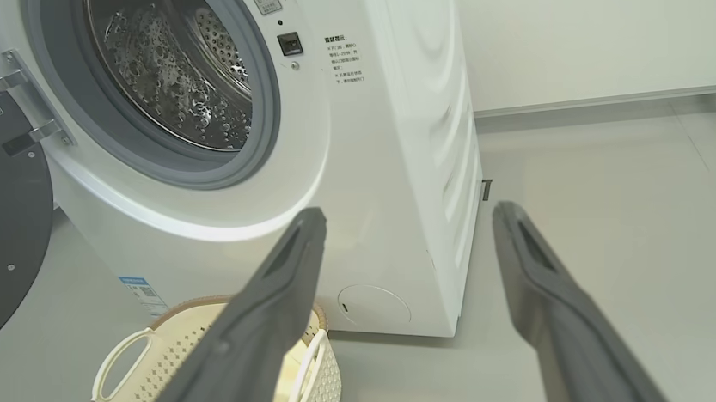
1. Work out how far pixel column 413, row 215 is from the camera's viewpoint. Roughly is fine.
approx. 49 cm
2. Work out how far pixel column 180, row 88 is from the camera's viewpoint. Roughly is fine.
approx. 59 cm
3. Work out how far pixel column 493, row 125 is from the camera's viewpoint. Roughly is fine.
approx. 113 cm
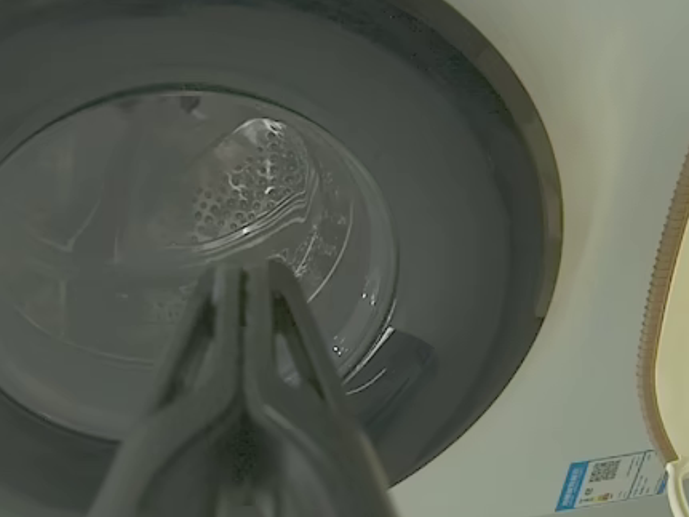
4. Work out how far pixel column 601, row 82 is from the camera's viewpoint. Roughly is fine.
approx. 50 cm
5. Work out how far pixel column 2, row 496 is from the camera's viewpoint. Roughly is fine.
approx. 55 cm
6. Work out how far pixel column 106, row 103 is from the camera's viewpoint. Roughly is fine.
approx. 43 cm
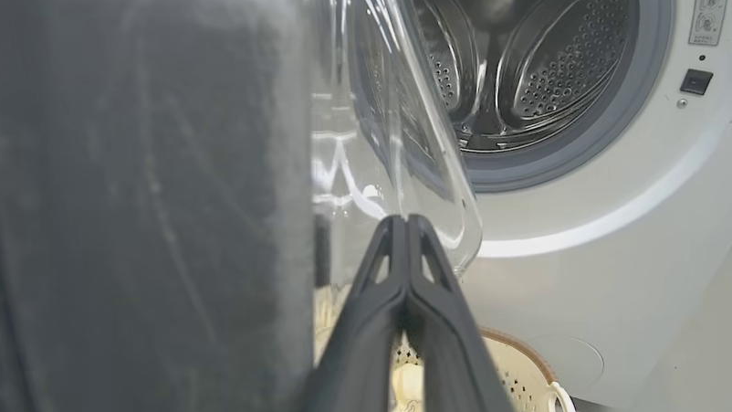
7. Work out how far pixel column 697, row 50 is from the camera's viewpoint. Roughly is fine.
approx. 36 cm
8. Work out how far pixel column 633, row 173 is from the camera's viewpoint. Roughly is fine.
approx. 43 cm
9. Work out how far pixel column 709, row 115 is from the camera's viewpoint. Roughly is fine.
approx. 38 cm
